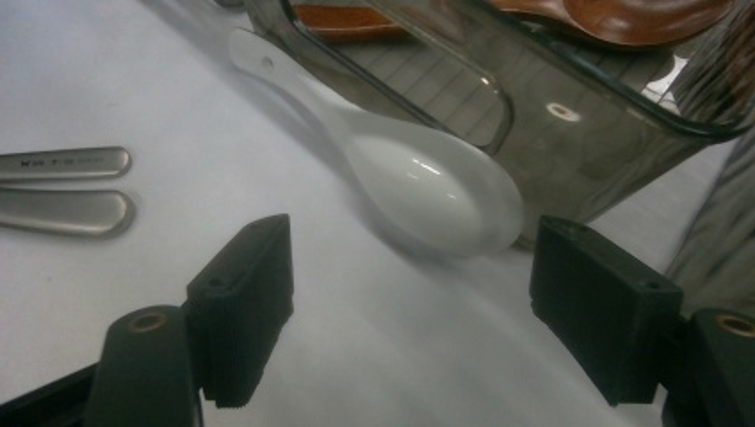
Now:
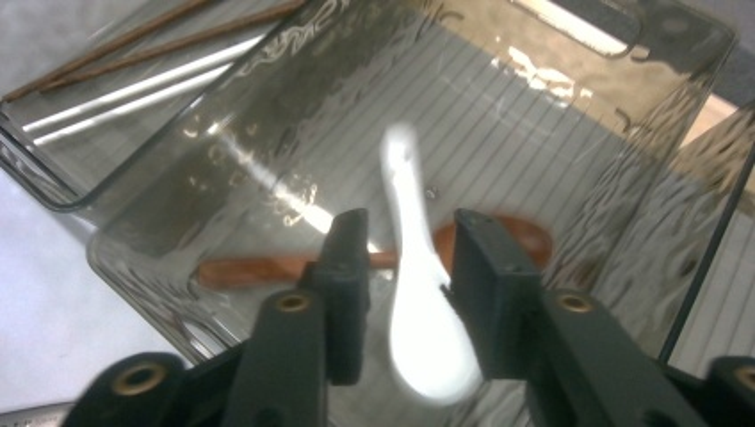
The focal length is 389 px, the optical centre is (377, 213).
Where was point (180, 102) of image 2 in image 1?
out of view
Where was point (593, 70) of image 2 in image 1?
out of view
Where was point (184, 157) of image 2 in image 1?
out of view
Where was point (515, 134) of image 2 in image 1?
out of view
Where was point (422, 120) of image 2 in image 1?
out of view
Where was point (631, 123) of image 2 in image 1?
out of view
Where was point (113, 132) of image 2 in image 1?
out of view
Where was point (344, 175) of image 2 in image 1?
out of view
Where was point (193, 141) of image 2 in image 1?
out of view
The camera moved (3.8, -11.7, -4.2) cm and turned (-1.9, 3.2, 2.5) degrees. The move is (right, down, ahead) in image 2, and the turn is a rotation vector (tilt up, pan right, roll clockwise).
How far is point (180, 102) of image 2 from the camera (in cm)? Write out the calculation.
Match in image 1: out of view, so can't triangulate
Depth ~ 24.1 cm
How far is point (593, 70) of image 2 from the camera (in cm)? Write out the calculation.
Match in image 1: out of view, so can't triangulate
Depth ~ 24.5 cm
